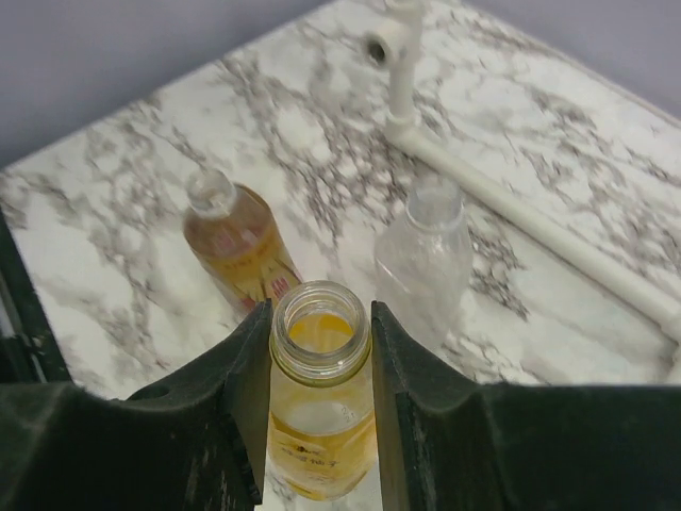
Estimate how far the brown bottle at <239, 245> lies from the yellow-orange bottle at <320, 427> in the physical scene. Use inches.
6.8

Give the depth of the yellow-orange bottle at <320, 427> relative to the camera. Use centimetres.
13.7

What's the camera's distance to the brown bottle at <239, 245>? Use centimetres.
28.5

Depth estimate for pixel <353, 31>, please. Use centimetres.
62.3

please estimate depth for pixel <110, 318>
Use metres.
0.424

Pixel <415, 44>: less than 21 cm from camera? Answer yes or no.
No.

